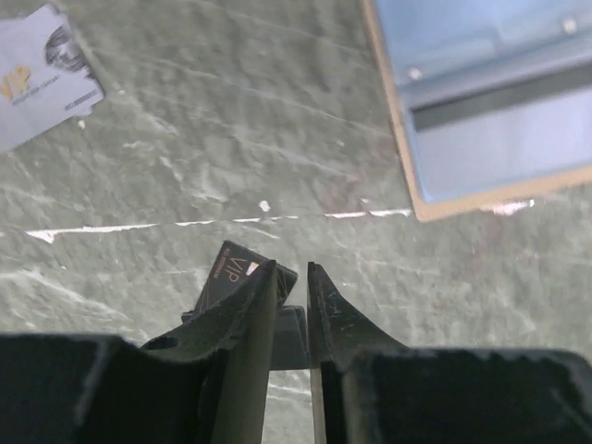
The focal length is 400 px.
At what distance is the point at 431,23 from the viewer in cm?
18.9

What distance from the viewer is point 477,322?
0.838 ft

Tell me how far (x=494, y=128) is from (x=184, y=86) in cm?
16.9

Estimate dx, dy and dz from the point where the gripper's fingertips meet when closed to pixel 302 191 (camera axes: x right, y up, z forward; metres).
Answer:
(0.005, 0.036, 0.091)

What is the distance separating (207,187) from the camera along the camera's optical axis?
249 mm

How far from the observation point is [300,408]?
311 mm

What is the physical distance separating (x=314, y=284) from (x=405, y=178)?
0.431 ft

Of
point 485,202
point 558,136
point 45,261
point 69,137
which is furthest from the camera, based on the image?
point 45,261

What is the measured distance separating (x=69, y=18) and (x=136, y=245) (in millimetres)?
140

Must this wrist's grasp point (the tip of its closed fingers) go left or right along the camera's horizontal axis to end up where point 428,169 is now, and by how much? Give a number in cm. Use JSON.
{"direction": "right", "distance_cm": 7.4}

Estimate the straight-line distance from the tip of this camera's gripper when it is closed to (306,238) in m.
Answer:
0.103

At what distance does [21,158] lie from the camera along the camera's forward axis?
26.3 cm

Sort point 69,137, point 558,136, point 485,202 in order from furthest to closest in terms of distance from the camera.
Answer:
point 69,137
point 485,202
point 558,136

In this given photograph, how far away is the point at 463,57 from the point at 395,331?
0.568 feet

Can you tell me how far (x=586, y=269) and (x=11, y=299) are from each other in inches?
15.98

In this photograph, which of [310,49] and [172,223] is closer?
[310,49]

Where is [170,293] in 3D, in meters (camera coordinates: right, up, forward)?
(-0.089, -0.051, 0.287)

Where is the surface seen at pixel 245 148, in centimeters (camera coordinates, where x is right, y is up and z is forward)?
(-2.9, 4.3, 23.5)

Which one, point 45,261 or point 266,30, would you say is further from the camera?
point 45,261

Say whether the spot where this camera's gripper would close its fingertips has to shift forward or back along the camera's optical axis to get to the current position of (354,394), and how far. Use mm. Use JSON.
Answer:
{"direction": "back", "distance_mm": 111}

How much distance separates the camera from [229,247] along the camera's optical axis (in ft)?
0.864

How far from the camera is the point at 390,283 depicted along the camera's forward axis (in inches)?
10.02

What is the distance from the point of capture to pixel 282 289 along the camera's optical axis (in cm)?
26.9

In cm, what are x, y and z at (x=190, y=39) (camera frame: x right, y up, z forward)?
(-5.7, 9.8, 21.6)

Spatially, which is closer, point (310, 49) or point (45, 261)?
point (310, 49)

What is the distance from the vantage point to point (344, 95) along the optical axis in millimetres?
214

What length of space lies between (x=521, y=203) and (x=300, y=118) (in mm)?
134
